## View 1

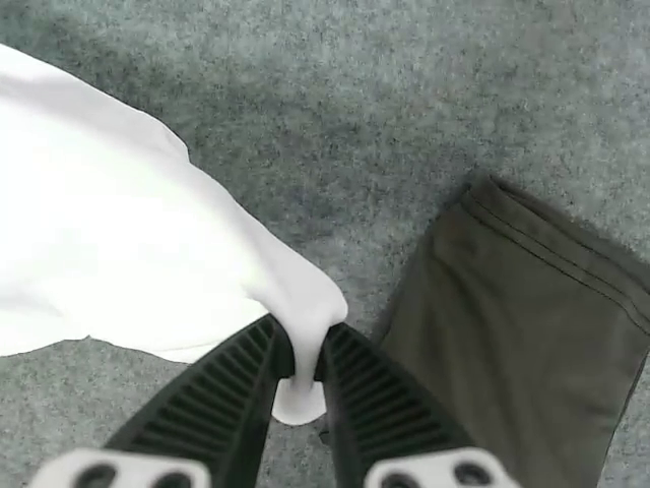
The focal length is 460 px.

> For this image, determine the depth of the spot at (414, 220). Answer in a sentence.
It's roughly 26.2 centimetres from the lens.
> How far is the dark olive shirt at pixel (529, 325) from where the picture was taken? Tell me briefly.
Close to 25.6 centimetres.
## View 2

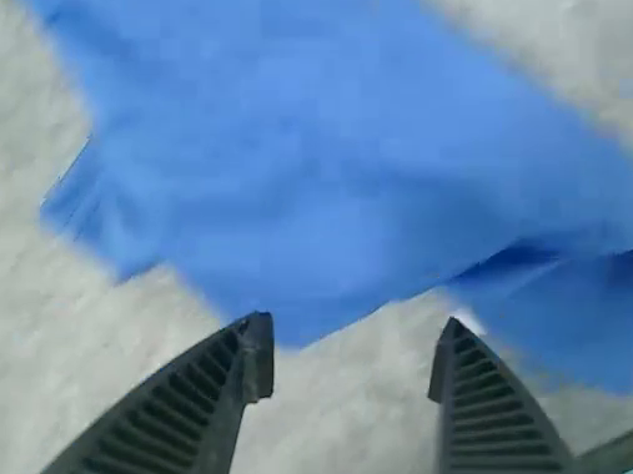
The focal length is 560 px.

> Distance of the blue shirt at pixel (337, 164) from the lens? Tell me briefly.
Approximately 22.3 centimetres.
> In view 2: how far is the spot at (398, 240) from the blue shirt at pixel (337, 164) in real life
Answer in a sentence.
I'd say 4.1 centimetres.
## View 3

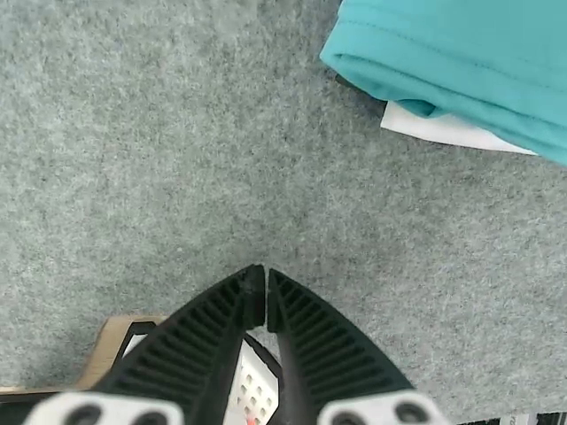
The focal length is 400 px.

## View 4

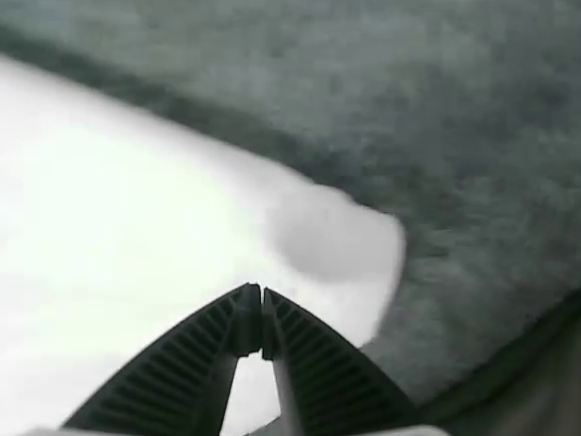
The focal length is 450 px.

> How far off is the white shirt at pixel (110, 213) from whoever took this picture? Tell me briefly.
15.2 centimetres.
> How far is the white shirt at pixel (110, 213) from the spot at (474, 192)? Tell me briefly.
Close to 12.1 centimetres.
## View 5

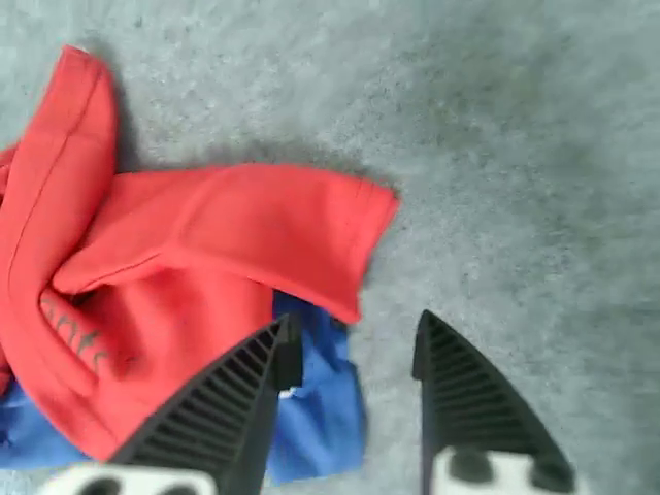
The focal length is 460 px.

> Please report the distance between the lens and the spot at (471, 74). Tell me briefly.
23.5 centimetres.
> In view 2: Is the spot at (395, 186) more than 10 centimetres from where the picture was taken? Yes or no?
Yes
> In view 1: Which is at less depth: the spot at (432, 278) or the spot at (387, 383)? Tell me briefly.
Going with the spot at (387, 383).
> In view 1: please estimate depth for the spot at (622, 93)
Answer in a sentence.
The depth is 27.2 centimetres.
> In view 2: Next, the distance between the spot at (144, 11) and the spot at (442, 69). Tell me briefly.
Just about 11.3 centimetres.
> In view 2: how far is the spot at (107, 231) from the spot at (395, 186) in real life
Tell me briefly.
Approximately 11.5 centimetres.
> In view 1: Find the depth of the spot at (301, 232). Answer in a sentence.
It's about 25.5 centimetres away.
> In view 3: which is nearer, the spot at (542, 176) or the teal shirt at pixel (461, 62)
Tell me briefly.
The teal shirt at pixel (461, 62), I think.
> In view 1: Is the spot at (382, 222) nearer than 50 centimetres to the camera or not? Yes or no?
Yes
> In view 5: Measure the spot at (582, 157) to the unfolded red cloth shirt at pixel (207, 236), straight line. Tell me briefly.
approx 18.1 centimetres
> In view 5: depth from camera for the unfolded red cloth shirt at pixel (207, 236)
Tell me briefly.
Roughly 19.6 centimetres from the viewpoint.
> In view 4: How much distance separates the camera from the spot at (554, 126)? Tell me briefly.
14.0 centimetres from the camera.
